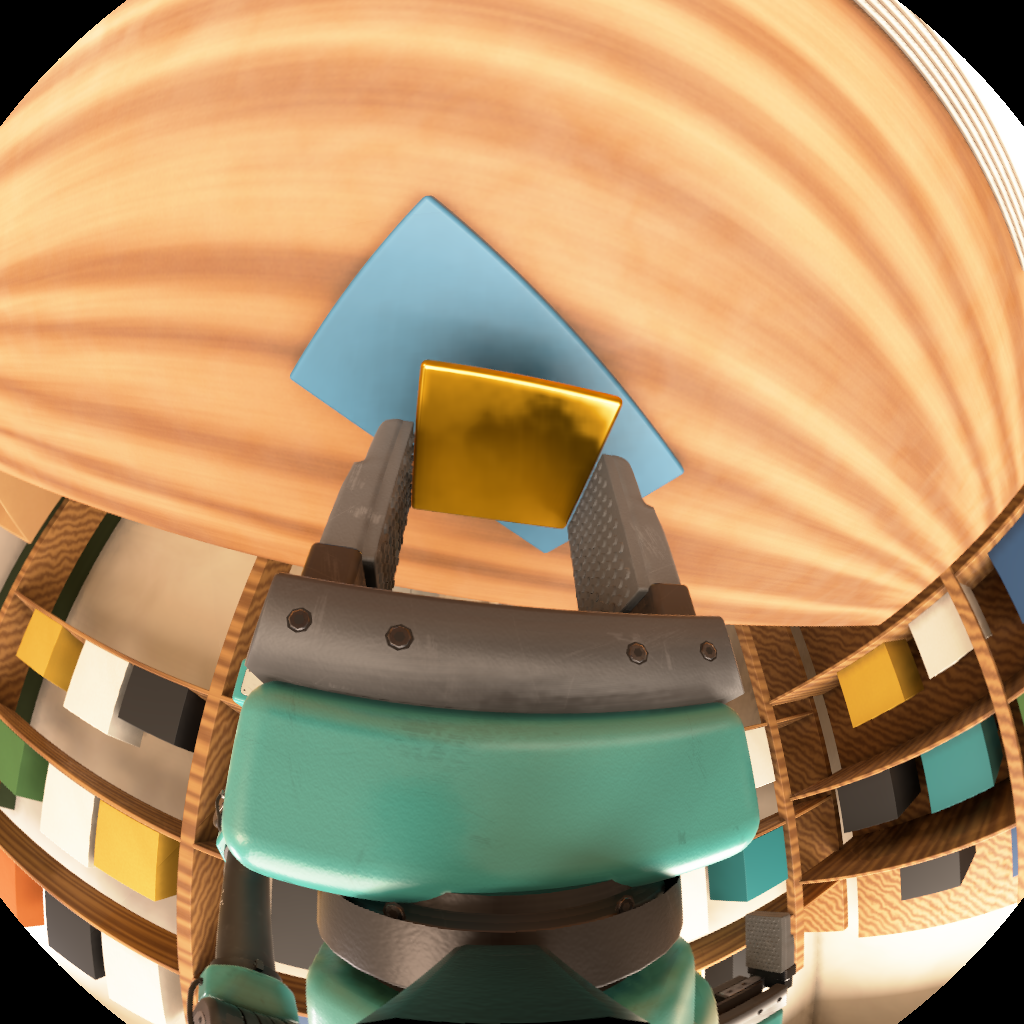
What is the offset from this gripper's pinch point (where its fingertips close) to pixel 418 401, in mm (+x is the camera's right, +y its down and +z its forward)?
(-23, -21, -24)

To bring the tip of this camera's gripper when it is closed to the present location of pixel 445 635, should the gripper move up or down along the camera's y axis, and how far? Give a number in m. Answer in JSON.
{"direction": "down", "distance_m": 0.032}

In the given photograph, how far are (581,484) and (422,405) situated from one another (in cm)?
6.0

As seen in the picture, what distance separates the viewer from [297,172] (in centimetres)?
8.0

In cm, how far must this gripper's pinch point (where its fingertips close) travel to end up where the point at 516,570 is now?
12.1

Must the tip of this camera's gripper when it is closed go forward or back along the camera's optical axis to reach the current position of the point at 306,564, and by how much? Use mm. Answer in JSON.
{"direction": "back", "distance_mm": 61}

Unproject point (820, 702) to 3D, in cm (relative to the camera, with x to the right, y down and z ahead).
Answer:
(156.9, 96.9, 135.1)

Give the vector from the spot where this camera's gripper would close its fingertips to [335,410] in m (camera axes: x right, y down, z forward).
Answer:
(-0.069, -0.031, 0.015)

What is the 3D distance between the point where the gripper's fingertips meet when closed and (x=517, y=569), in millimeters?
120

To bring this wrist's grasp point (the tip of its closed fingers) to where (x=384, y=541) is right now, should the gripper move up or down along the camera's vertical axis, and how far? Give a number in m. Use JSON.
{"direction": "down", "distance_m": 0.018}

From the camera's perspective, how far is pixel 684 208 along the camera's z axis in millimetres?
94

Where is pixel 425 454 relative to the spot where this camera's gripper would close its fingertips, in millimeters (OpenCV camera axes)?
(-24, -8, -10)

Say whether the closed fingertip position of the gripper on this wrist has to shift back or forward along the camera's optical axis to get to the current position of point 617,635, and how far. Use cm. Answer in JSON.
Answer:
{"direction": "back", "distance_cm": 6.2}

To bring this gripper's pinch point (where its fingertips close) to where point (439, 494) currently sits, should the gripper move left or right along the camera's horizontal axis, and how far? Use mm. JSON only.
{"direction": "left", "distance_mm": 21}

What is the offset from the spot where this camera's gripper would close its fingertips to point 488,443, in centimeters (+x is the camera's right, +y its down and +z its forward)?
(-0.3, -1.0, -1.2)

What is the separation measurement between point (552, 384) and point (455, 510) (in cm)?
6.0

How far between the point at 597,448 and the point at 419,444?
2.22 inches

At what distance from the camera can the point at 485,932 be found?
0.085 feet

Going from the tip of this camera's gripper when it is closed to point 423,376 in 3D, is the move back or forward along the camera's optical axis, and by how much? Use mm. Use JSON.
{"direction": "back", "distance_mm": 30}

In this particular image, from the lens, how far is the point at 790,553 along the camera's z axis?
0.786ft
